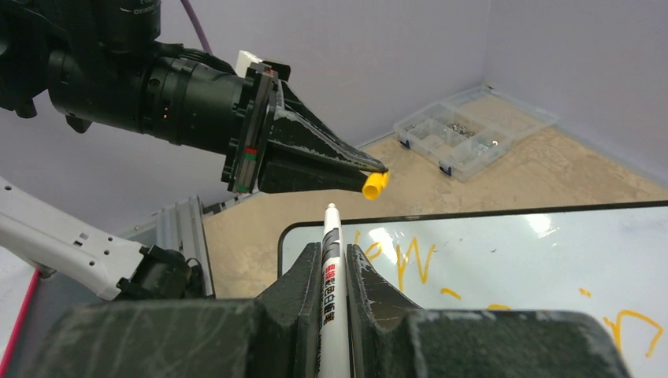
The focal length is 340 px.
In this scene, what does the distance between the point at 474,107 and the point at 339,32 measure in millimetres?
350

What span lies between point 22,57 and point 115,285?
28.3cm

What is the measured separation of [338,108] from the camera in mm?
738

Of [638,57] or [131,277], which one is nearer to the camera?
[131,277]

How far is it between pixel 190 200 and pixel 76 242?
0.346 m

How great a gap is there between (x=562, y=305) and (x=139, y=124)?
14.33 inches

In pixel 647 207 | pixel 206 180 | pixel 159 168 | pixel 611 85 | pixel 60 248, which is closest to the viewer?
pixel 647 207

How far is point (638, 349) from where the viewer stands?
27.9cm

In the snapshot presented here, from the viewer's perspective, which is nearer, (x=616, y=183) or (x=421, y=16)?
(x=616, y=183)

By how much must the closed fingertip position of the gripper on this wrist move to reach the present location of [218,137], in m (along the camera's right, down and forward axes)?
(-0.078, -0.063, 0.075)

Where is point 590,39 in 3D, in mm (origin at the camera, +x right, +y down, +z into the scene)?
(419, -259, 567)

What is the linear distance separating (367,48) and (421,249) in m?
0.490

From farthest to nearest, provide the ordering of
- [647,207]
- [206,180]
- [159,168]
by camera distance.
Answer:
[206,180] > [159,168] > [647,207]

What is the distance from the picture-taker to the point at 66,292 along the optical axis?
596 millimetres

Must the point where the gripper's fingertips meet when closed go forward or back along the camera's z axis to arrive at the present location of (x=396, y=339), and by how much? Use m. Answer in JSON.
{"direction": "back", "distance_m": 0.116}

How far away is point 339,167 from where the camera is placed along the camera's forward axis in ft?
0.734

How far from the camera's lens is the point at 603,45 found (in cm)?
55.3

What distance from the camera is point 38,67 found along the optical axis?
0.657ft

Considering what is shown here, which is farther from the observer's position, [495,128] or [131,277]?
[495,128]

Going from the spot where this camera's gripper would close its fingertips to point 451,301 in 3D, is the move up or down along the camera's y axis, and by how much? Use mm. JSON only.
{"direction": "down", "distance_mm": 75}

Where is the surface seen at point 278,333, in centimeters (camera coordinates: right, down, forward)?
(-0.6, 1.4, 3.5)

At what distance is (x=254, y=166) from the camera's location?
0.214 metres

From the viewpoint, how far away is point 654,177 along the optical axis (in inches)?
21.56

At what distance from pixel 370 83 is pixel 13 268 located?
0.792 m

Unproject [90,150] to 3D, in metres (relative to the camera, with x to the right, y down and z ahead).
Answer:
(-0.438, -0.077, 0.594)

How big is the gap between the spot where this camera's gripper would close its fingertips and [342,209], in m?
0.485

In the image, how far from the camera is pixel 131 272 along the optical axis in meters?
0.407
